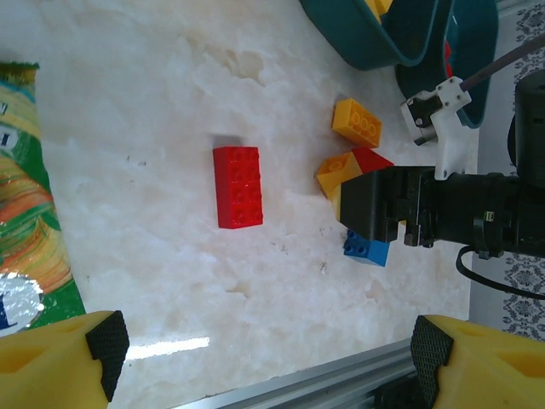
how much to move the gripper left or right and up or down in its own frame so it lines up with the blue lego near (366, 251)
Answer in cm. Right: 10.4 cm; down: 12.9 cm.
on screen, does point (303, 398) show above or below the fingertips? Below.
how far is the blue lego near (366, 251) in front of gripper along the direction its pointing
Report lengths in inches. About 9.2 in.
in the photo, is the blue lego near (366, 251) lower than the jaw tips No.
